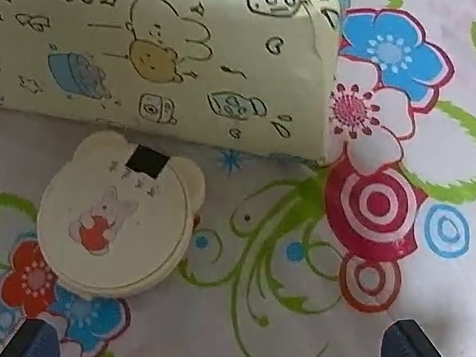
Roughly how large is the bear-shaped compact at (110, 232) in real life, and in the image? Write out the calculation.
Real span: about 7.4 cm
Edge pixels: (86, 297), (143, 148)
Span in pixels = sqrt((143 - 86)^2 + (297 - 148)^2) = 160 px
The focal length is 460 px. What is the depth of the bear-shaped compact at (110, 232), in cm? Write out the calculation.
Depth = focal length * real span / span in pixels = 460 * 7.4 / 160 = 21.3 cm
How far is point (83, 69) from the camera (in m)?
0.178
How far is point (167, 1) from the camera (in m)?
0.134
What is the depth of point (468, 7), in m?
0.257
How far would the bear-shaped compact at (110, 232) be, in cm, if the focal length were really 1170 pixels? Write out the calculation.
Depth = focal length * real span / span in pixels = 1170 * 7.4 / 160 = 54.1 cm
